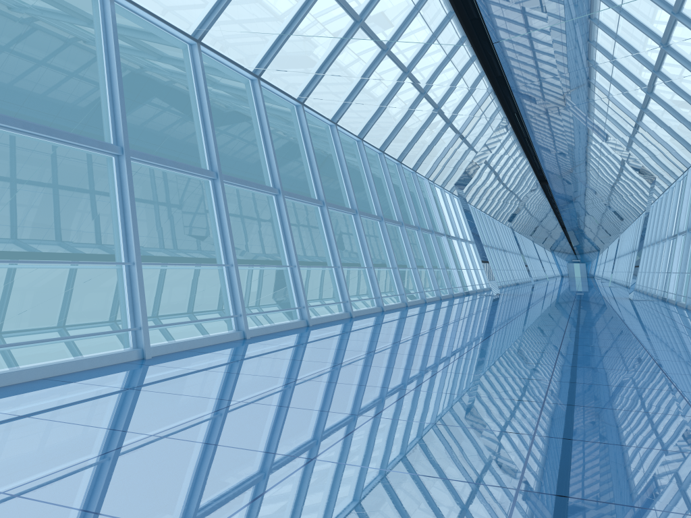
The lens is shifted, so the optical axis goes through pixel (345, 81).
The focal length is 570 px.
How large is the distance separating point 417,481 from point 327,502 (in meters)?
0.49

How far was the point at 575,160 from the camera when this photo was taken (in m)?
15.1

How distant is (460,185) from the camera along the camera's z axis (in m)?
23.6

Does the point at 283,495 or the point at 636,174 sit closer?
the point at 283,495

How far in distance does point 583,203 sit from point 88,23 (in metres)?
46.4

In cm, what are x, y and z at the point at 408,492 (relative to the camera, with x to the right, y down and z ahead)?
(28, 180, 250)

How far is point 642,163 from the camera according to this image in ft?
57.4

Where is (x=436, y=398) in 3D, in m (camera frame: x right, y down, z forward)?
(0.69, 2.40, 4.31)

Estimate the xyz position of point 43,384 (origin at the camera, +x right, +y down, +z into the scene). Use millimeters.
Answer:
(-2418, 2434, 4576)

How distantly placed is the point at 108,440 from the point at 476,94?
7.19 m

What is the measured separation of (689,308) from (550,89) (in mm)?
10737

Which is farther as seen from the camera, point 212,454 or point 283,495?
point 212,454

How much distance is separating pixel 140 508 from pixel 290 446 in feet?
3.35

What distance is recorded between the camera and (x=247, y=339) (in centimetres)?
759

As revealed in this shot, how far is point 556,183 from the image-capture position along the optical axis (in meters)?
18.4

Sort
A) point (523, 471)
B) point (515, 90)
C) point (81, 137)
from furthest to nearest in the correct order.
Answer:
point (515, 90) > point (81, 137) > point (523, 471)

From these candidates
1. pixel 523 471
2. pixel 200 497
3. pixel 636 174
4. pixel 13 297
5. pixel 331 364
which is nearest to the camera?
pixel 200 497

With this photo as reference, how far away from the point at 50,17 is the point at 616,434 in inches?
2356

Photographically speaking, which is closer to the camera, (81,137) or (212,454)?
(212,454)

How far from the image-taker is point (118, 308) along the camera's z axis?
4341 cm

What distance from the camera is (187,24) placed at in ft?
28.3

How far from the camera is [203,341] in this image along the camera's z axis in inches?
271

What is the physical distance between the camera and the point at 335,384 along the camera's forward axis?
4.77 meters
